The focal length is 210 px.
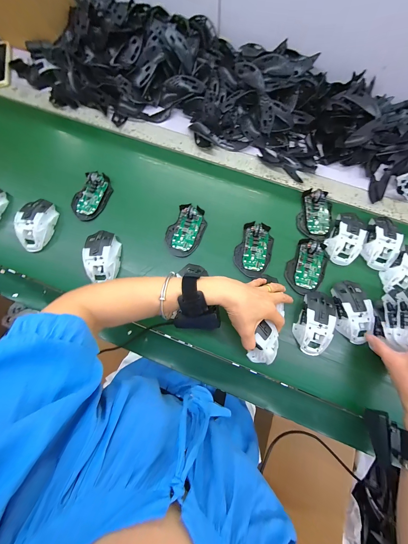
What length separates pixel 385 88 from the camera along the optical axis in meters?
0.58

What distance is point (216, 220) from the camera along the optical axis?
473 millimetres

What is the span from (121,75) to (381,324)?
30.99 inches

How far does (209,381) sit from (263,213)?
0.37 m

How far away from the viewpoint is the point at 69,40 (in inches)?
20.88

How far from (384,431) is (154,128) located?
0.76 meters

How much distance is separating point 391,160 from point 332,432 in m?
0.58

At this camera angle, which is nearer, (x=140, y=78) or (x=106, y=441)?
(x=106, y=441)

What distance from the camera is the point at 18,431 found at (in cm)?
14.5

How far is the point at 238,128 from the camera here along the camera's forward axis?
1.730 ft

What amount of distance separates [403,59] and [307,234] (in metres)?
0.55

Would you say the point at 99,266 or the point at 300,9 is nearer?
the point at 99,266

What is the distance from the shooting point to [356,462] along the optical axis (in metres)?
0.46

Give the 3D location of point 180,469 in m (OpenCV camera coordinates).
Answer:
(-0.020, 0.165, 0.179)

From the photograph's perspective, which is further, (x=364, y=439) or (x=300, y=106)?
(x=300, y=106)

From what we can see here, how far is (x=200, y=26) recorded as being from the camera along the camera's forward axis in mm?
500

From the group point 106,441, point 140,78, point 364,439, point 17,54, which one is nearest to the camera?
point 106,441

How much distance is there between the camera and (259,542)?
0.17 metres

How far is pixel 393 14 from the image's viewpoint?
1.687 ft

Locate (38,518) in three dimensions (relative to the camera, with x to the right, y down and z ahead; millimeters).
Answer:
(-103, 154, 134)

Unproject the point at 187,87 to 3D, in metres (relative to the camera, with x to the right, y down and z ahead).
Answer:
(-0.041, -0.456, 0.529)

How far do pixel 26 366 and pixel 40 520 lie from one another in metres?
0.10

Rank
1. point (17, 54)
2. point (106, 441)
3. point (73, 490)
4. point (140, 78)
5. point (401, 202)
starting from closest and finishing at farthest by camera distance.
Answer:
point (73, 490)
point (106, 441)
point (401, 202)
point (140, 78)
point (17, 54)
